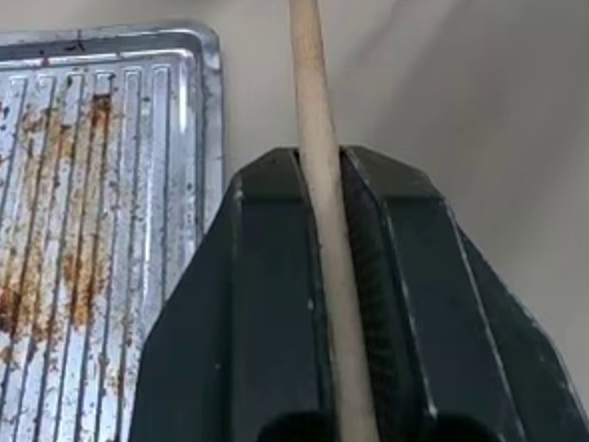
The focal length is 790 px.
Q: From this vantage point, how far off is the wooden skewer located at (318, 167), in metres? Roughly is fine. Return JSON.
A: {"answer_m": 0.09}
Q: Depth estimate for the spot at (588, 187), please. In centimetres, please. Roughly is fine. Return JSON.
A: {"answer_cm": 30}
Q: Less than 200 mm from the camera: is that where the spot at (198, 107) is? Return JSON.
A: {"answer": false}
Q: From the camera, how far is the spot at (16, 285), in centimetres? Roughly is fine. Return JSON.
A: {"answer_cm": 27}
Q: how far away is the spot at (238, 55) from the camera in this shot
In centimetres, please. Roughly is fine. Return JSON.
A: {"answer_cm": 34}
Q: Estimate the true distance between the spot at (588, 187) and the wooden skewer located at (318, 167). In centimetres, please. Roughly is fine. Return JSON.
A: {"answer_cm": 23}
